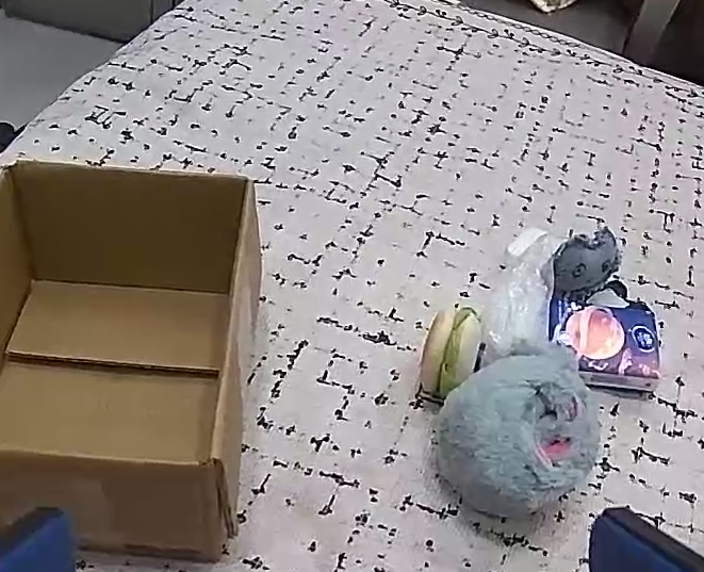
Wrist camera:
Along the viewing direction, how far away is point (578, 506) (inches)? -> Depth: 16.0 in.
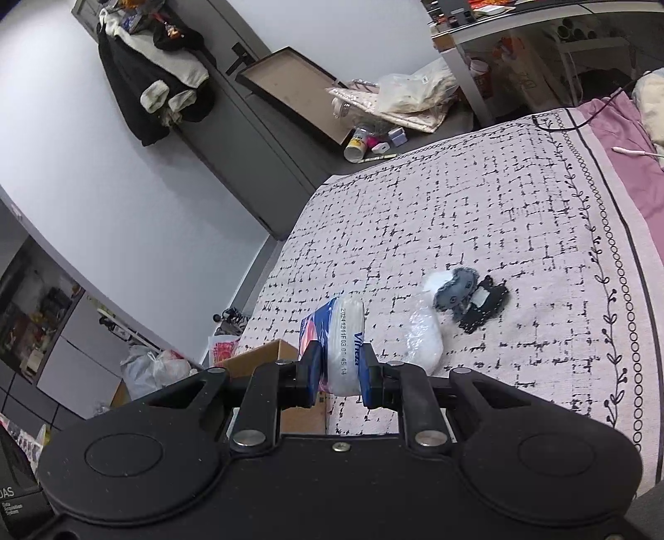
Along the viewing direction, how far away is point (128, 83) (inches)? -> Depth: 35.1 in.
